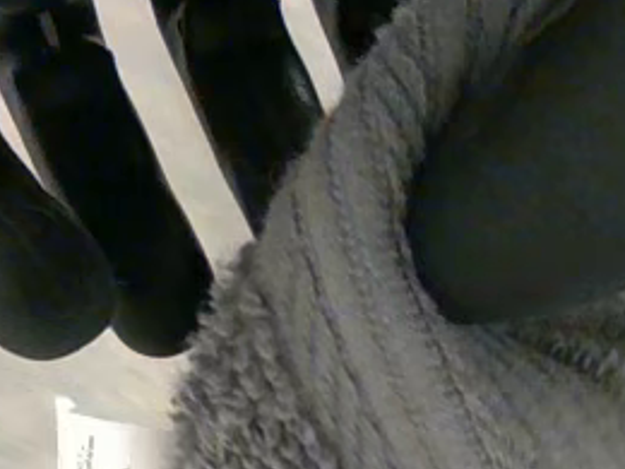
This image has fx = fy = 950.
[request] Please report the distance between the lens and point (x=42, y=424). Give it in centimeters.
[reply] 61.1 cm
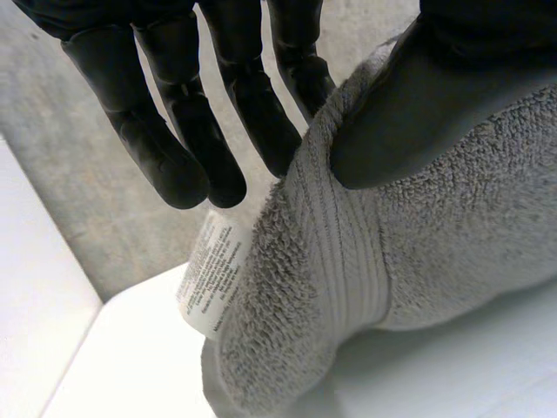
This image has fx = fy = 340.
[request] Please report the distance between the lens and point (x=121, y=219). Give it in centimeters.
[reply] 66.0 cm
